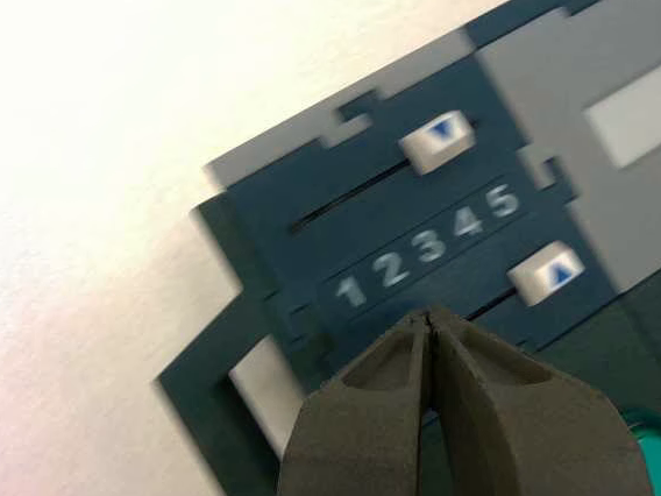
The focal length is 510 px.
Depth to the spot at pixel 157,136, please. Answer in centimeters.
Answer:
It's about 17.6 cm away.
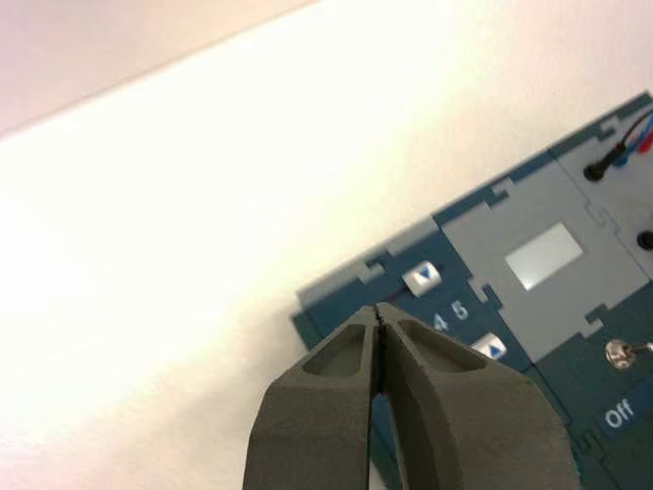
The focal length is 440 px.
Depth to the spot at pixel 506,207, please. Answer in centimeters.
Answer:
It's about 27.8 cm away.
